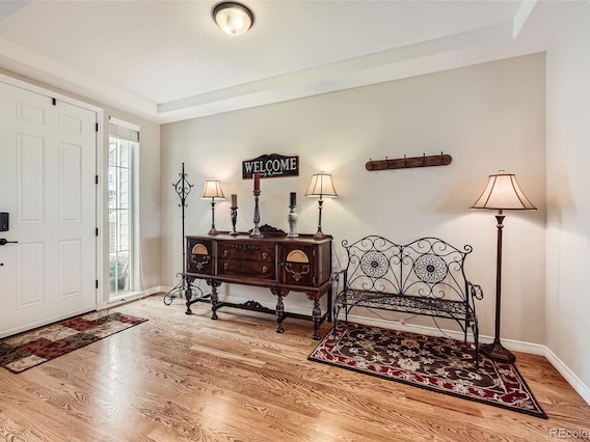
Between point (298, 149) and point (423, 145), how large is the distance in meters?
1.31

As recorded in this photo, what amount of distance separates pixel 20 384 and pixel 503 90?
14.4 feet

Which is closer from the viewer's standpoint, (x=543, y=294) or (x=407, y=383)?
(x=407, y=383)

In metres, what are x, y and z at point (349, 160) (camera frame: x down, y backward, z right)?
(-0.65, -3.18, 0.58)

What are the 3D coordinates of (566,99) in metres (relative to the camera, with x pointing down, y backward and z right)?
(-0.89, -2.20, 1.97)

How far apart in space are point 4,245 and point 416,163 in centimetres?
395

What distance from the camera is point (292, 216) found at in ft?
10.5

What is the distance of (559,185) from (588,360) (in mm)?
1221

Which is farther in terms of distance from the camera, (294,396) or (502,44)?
(502,44)

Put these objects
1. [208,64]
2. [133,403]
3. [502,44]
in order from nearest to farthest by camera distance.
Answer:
[133,403]
[502,44]
[208,64]

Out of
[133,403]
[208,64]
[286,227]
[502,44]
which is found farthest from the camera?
[286,227]

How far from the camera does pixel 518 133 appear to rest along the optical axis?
2.57 m

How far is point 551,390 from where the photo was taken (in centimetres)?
202

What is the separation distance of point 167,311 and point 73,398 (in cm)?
166

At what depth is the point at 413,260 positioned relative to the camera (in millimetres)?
2911

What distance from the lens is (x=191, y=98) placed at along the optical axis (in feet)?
12.0

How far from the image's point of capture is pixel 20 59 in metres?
2.51

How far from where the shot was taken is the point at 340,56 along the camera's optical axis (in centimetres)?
279

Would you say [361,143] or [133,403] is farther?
[361,143]

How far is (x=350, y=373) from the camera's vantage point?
2.20 meters

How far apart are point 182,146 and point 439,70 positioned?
3291 millimetres

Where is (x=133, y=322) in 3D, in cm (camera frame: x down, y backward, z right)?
(110, -312, -176)

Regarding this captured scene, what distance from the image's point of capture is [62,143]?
121 inches
